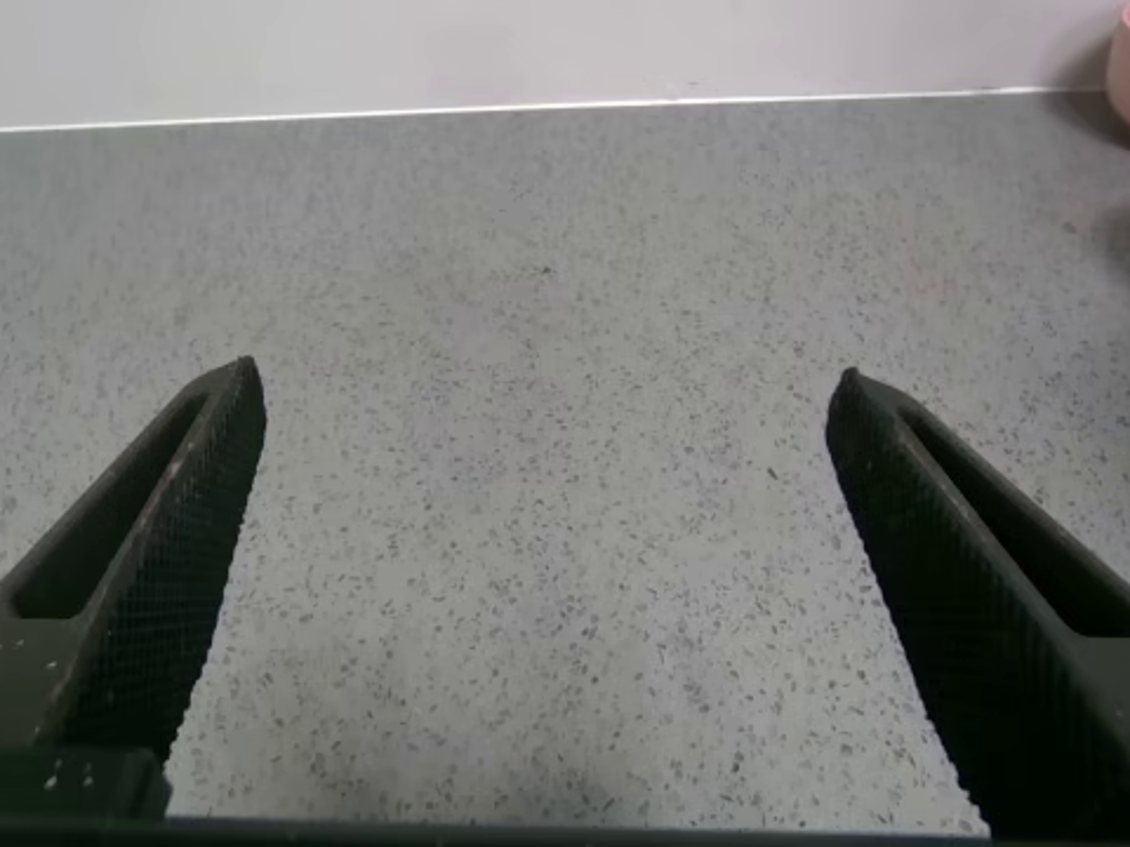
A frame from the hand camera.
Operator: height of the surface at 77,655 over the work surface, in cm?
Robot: about 21.2cm
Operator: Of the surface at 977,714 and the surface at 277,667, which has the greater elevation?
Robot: the surface at 977,714
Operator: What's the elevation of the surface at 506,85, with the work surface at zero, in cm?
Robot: about 1.8cm
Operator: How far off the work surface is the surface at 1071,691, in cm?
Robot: about 20.7cm
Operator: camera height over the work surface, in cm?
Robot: about 27.8cm
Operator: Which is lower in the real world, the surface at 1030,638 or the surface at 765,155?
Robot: the surface at 765,155
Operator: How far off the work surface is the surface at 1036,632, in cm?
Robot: about 20.6cm
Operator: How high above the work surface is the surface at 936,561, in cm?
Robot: about 19.6cm
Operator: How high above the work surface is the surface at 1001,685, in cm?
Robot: about 19.7cm
